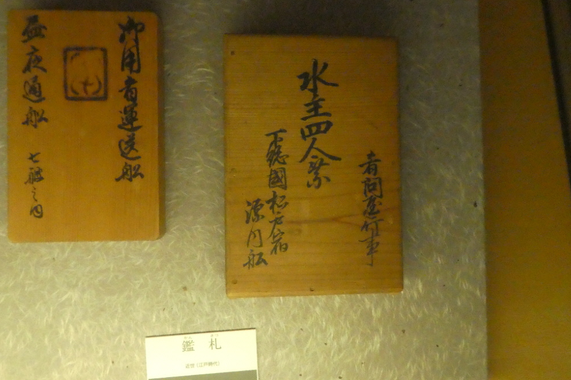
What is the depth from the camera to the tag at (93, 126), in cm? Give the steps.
Edges: (84, 11), (84, 241)
Actual size parallel to the image plane: about 20.4 cm
Apparent size = 241 - 11 = 230 px
Focal length: about 480 px
Distance = focal length * actual size / apparent size = 480 * 20.4 / 230 = 42.6 cm
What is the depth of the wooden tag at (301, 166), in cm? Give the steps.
Edges: (313, 36), (313, 294)
Actual size parallel to the image plane: about 23.2 cm
Apparent size = 294 - 36 = 258 px
Distance = focal length * actual size / apparent size = 480 * 23.2 / 258 = 43.2 cm
